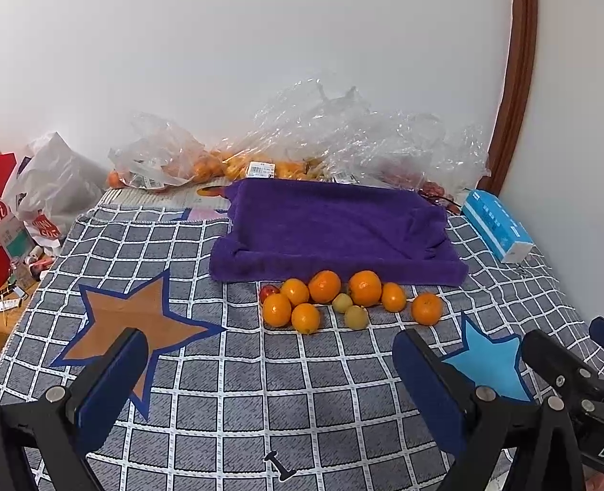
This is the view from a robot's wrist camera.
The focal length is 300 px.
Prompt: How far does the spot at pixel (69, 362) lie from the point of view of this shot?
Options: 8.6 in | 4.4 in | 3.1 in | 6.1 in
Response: 8.6 in

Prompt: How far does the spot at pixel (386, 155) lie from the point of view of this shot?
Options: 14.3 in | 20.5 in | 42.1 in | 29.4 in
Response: 20.5 in

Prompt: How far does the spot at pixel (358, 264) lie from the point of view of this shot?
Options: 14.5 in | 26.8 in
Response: 14.5 in

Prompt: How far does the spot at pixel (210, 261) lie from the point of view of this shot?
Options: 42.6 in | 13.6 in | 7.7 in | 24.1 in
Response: 13.6 in

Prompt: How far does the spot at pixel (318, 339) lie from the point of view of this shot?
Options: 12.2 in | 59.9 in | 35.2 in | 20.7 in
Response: 12.2 in

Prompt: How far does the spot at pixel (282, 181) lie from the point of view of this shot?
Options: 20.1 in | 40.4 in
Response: 20.1 in

